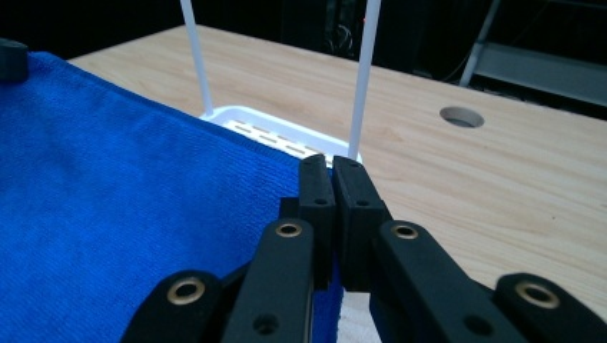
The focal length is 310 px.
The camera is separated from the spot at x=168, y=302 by 5.5 cm.
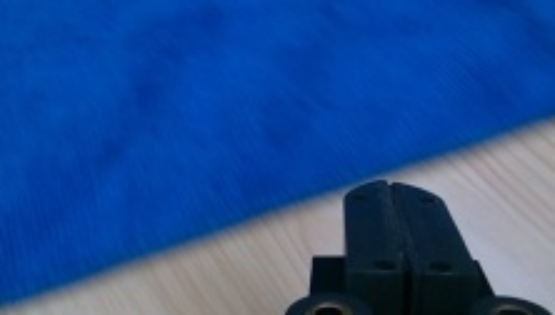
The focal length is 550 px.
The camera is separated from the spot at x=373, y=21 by 20.7 cm.
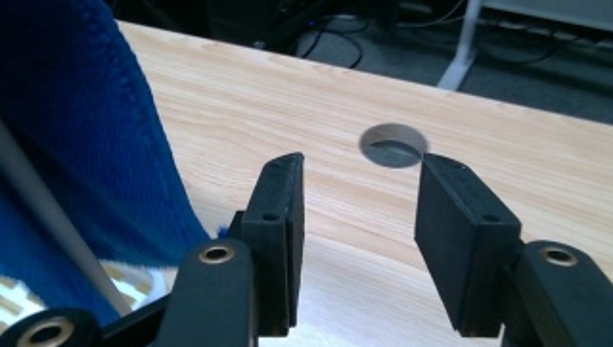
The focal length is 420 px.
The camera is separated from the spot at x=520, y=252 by 7.0 cm.
